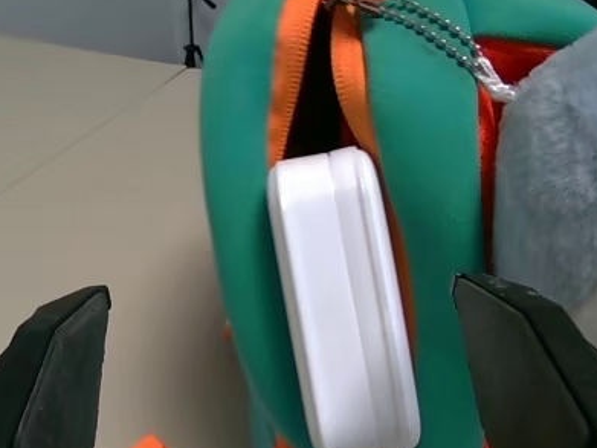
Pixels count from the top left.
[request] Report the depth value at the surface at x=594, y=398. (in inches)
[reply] Close to 3.2 in.
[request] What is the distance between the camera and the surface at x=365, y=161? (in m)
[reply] Maybe 0.174 m.
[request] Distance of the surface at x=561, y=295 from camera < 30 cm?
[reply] Yes.
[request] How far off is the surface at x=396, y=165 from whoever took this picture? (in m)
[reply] The surface at x=396, y=165 sits about 0.173 m away.
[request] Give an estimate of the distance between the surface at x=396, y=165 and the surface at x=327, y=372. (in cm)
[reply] 6.1 cm or so.
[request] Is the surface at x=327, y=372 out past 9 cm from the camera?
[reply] Yes.
